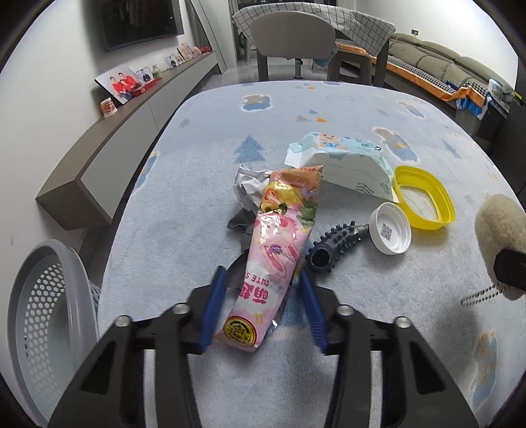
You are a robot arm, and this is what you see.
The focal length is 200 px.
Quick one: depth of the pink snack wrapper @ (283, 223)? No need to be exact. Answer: It's roughly 5 inches from the lens.
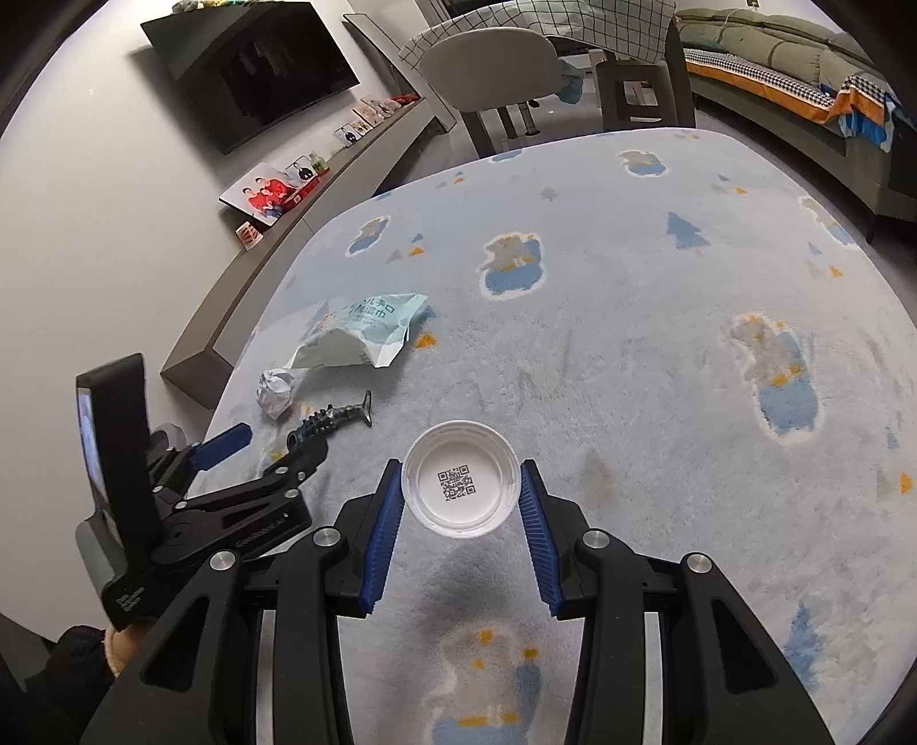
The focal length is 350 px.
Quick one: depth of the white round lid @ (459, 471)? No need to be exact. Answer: It's roughly 5 inches from the lens.
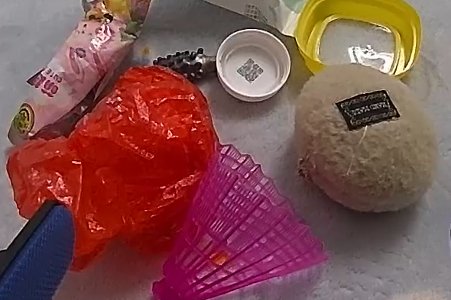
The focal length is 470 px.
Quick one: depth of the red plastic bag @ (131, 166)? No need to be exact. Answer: It's roughly 7 inches from the lens.
